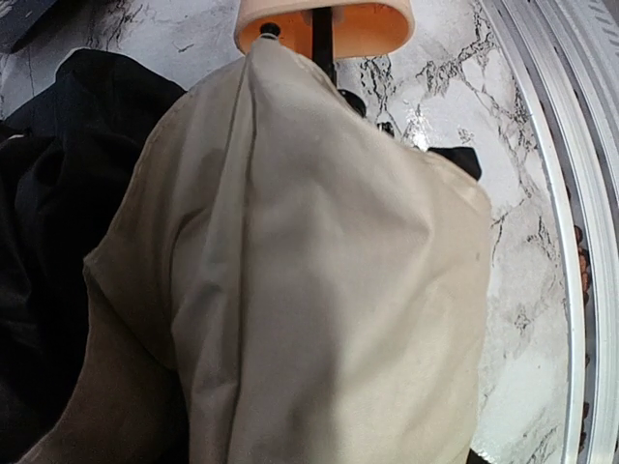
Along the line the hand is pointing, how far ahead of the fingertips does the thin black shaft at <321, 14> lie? 3 centimeters
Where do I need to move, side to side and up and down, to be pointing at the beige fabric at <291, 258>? 0 centimeters to the left / 7 centimeters up
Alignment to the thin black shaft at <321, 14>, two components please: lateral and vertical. 0 centimeters to the right / 11 centimeters up
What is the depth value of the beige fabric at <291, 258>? 4 centimeters
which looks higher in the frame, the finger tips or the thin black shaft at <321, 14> the thin black shaft at <321, 14>
